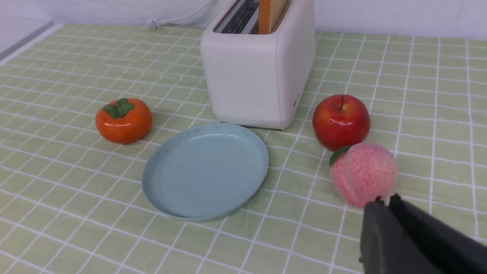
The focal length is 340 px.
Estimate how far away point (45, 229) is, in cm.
49.6
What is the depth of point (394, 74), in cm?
64.0
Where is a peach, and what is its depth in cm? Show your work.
Location: (363, 173)
Opposite edges: (337, 189), (394, 159)
Apparent size = sqrt((394 - 337)^2 + (189 - 159)^2) = 64 px
Physical size: about 7.7 cm
Depth = focal length * physical size / apparent size = 340 * 7.7 / 64 = 40.9 cm
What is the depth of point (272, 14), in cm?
46.3
